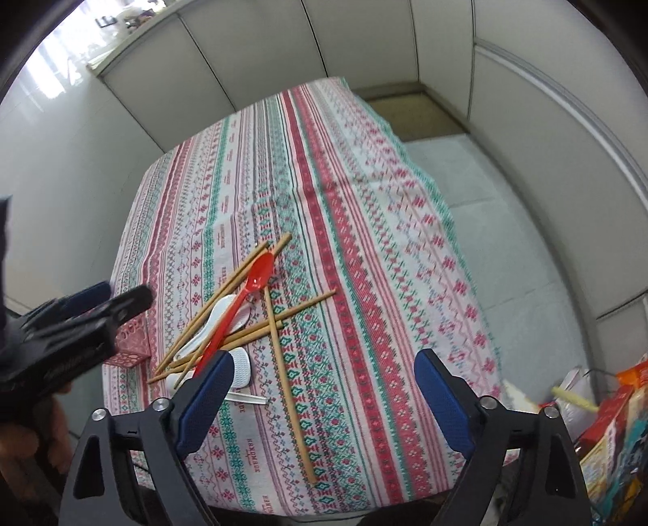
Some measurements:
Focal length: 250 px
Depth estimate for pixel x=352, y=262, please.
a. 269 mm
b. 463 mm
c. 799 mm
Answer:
a
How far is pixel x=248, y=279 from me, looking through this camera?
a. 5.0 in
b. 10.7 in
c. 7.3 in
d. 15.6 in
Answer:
b
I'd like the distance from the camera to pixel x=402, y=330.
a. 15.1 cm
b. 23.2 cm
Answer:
b
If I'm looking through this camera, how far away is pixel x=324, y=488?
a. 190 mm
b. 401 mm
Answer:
a
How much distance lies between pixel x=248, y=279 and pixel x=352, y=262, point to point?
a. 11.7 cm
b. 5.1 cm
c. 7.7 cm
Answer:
a
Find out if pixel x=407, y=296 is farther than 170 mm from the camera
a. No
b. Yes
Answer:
b
